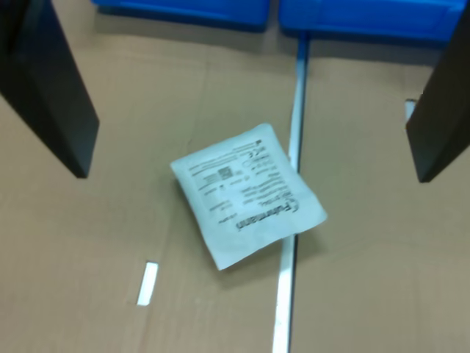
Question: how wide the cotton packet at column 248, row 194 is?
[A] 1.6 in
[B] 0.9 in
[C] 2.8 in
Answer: [C]

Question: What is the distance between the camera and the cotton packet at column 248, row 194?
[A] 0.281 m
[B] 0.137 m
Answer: [A]

